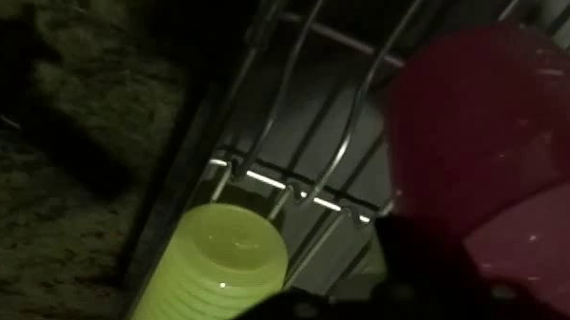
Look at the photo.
**So how far away from us is the spot at (43, 204) in this picture (centimeters)?**
45.7 centimeters

**Give me the range from the camera to the spot at (59, 105). I need it in centimeters.**
39.4 centimeters

**At what distance from the camera does the spot at (278, 206) appear (centimeters)?**
34.5 centimeters

**Give me the range from the camera to the spot at (330, 121). I need it in centimeters.**
31.8 centimeters

**Relative to the spot at (264, 109), how far back does the spot at (74, 125) sit (centimeters)?**
9.3 centimeters

**Tell me the distance from the camera to the spot at (71, 225). I need it in centimeters.**
46.9 centimeters

**Now find how far the spot at (330, 121) is from the spot at (264, 109). I need it in centimeters.**
3.1 centimeters

